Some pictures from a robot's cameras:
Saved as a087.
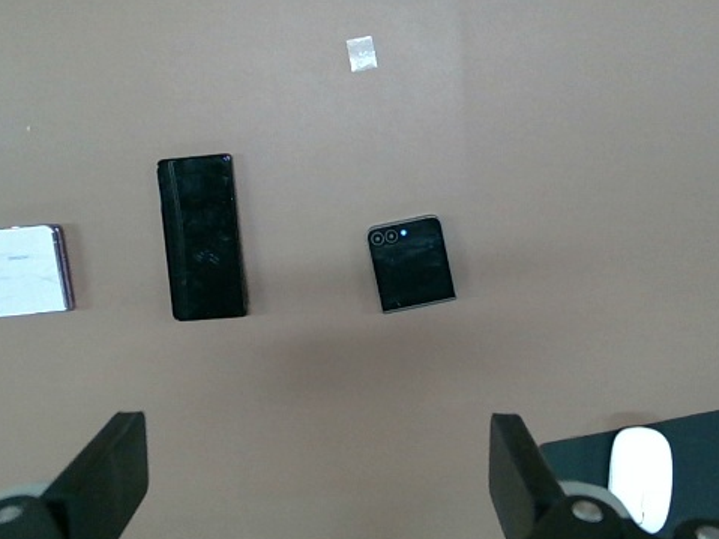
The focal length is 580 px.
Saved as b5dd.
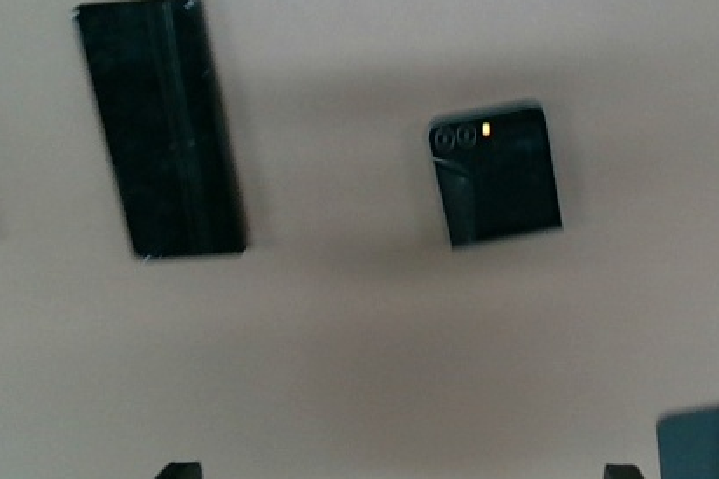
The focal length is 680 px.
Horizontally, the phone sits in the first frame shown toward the left.
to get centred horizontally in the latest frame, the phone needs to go left.
